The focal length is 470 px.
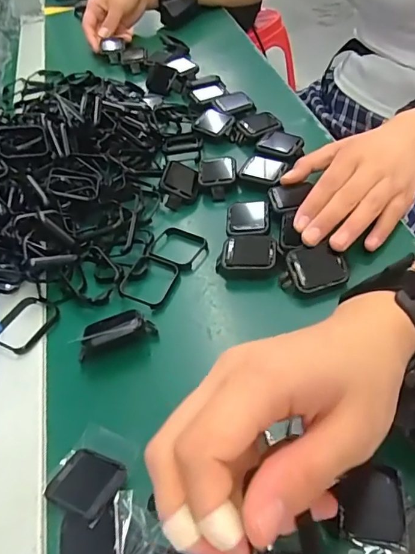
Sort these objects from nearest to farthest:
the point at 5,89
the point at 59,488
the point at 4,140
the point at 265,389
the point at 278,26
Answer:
the point at 265,389
the point at 59,488
the point at 4,140
the point at 5,89
the point at 278,26

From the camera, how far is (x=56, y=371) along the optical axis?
33.7 centimetres

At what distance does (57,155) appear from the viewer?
0.450 meters

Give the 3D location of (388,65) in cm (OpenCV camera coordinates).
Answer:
(28.1, -32.9, 68.6)

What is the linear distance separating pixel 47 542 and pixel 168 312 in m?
0.161

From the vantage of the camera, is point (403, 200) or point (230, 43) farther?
point (230, 43)

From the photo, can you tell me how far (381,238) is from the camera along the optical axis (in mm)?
357

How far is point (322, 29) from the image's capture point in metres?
2.503

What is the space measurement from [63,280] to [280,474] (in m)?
0.262

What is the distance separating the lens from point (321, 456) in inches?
6.55

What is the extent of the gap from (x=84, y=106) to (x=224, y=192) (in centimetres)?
18.6

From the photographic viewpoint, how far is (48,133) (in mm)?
453

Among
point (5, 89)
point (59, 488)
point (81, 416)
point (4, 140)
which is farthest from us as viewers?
point (5, 89)

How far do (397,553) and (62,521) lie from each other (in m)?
0.175

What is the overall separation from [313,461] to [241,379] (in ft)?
0.124

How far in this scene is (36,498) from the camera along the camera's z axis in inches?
11.03

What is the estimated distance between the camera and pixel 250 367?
0.564ft

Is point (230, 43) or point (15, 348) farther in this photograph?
point (230, 43)

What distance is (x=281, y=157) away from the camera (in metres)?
0.447

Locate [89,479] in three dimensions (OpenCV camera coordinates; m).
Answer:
(-0.066, 0.114, 0.278)

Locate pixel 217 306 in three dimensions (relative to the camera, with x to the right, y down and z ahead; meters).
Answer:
(0.009, 0.023, 0.364)

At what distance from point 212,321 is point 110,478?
0.419 feet

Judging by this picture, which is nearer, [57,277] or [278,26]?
[57,277]
